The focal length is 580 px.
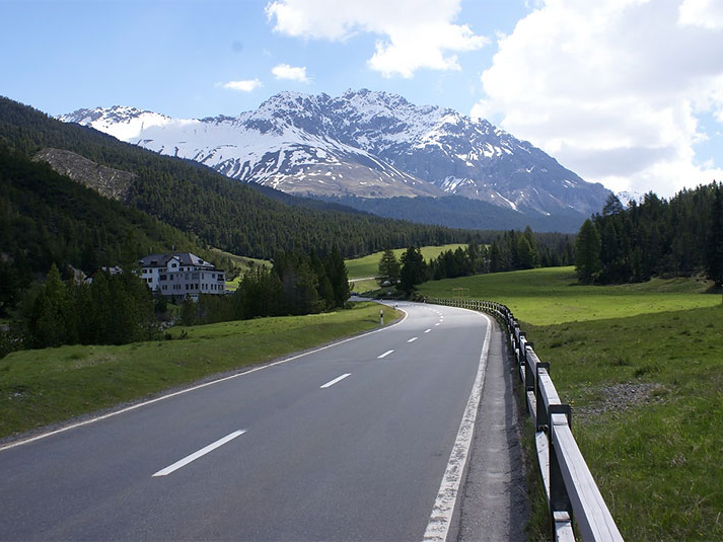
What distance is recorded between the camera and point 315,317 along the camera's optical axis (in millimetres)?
59866

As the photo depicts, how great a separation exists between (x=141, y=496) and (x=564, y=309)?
58.7 m

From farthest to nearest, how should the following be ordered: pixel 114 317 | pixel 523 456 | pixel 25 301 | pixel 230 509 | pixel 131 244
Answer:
pixel 25 301 → pixel 131 244 → pixel 114 317 → pixel 523 456 → pixel 230 509

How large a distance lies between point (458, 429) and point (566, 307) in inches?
2277

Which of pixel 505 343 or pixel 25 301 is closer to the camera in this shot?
pixel 505 343

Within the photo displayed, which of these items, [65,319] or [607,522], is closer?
[607,522]

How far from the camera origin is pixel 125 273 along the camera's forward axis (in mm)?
49954

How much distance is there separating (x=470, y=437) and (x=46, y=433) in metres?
6.93

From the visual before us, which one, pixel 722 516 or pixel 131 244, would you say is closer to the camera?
pixel 722 516

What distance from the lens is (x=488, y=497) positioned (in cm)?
601

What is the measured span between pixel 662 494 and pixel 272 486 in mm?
3857

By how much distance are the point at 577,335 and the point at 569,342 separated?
208cm

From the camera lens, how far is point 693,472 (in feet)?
18.7

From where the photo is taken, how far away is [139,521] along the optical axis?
17.7 feet

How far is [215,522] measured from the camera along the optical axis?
5311mm

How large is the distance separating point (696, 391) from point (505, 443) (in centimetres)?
386

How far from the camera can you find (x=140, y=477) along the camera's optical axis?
22.2 ft

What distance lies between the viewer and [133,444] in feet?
28.1

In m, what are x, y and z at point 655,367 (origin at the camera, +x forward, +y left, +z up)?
(13.04, -6.66, -2.18)

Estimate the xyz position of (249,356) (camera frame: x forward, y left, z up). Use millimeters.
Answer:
(21422, 4077, -3124)

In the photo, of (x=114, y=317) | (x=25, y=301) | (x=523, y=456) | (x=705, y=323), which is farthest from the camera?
(x=25, y=301)

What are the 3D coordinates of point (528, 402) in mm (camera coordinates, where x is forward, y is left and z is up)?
(9201, -2661, -2097)

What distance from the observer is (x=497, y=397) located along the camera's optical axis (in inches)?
482
